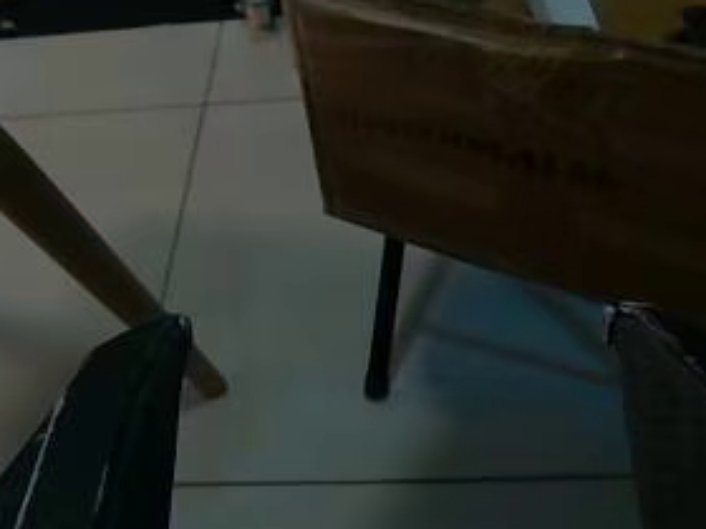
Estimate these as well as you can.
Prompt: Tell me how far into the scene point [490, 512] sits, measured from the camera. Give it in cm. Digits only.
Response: 88.6

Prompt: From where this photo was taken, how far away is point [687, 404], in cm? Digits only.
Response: 9.3

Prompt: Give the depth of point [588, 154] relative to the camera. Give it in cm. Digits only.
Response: 47.6

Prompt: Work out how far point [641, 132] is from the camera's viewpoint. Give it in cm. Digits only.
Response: 45.0

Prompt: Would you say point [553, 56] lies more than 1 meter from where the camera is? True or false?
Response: false

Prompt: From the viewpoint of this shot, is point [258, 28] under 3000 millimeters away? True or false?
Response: true

